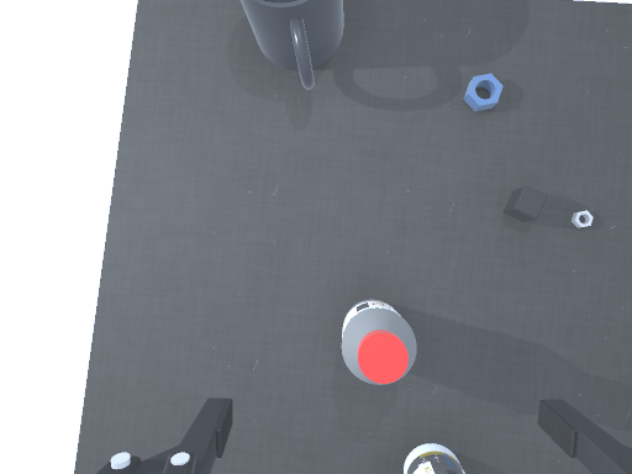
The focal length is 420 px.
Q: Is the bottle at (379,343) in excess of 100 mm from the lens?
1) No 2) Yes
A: 2) Yes
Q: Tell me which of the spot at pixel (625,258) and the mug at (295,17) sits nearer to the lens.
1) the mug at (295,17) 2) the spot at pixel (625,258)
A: 1) the mug at (295,17)
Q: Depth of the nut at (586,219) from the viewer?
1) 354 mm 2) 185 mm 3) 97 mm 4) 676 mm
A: 1) 354 mm
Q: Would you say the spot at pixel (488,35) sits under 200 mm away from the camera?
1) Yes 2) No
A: 2) No
